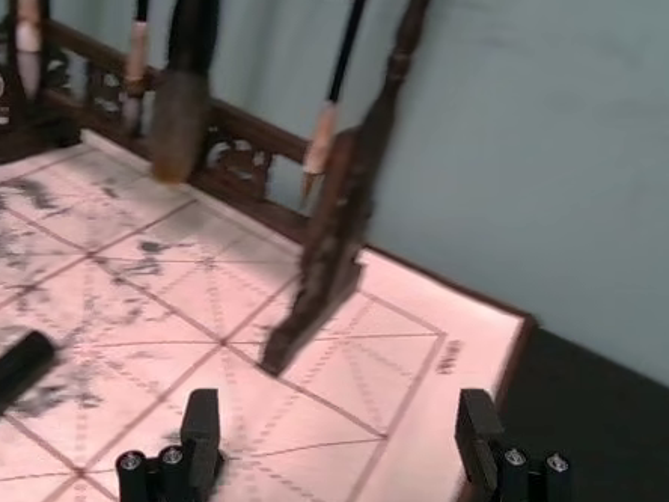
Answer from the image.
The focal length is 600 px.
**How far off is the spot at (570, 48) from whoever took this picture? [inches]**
Relative to the camera, the spot at (570, 48) sits at a depth of 13.6 in.

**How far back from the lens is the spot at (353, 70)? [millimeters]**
Relative to the camera, the spot at (353, 70) sits at a depth of 398 mm.

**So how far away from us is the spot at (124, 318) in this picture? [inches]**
In camera coordinates, the spot at (124, 318) has a depth of 12.5 in.

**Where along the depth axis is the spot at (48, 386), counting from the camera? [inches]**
From the viewpoint of this photo, the spot at (48, 386) is 10.7 in away.

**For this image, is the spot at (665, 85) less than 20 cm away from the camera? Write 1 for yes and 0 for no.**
0

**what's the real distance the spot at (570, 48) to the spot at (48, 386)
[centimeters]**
The distance of the spot at (570, 48) from the spot at (48, 386) is about 33.4 cm.

